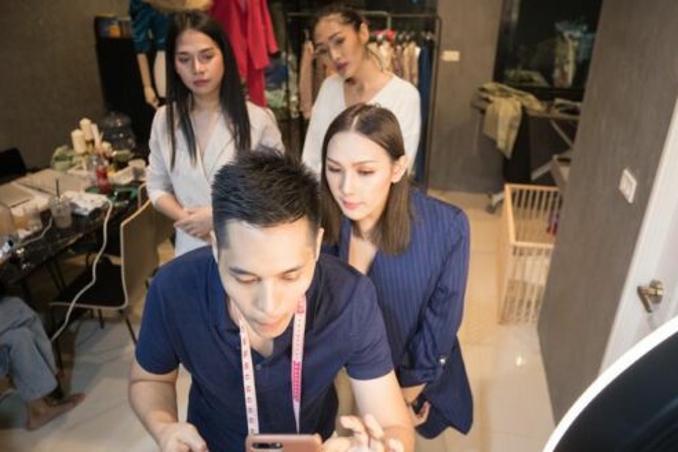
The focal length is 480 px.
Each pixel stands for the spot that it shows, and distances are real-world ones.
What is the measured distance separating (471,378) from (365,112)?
1761 mm

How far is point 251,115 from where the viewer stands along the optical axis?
1857 mm

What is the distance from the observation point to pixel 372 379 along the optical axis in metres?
1.03

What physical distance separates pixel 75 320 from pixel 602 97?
9.42 feet

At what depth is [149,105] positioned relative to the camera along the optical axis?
3.76 meters

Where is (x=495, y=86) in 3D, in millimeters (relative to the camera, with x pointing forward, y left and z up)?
(4250, -1379, 1240)

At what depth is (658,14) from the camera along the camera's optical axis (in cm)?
146

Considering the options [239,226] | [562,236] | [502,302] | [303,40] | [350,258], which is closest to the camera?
[239,226]

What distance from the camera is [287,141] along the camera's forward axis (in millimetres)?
4229

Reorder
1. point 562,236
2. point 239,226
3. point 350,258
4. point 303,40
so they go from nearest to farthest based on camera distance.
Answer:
point 239,226, point 350,258, point 562,236, point 303,40

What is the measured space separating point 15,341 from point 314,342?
65.7 inches

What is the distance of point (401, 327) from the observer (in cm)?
135

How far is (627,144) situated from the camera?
5.40ft

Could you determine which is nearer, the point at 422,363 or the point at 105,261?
the point at 422,363

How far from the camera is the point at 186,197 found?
6.03 feet

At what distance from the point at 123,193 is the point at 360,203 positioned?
1.92 metres

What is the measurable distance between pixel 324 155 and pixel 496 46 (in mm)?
3607

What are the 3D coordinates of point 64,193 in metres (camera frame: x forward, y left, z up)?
(2.59, 1.49, 0.18)

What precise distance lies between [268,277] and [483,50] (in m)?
4.09

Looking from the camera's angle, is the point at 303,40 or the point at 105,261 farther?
the point at 303,40

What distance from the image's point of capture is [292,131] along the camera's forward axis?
4.51 meters

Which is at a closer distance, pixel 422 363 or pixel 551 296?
pixel 422 363

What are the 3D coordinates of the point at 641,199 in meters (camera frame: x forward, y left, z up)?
(1.52, -0.94, 0.09)
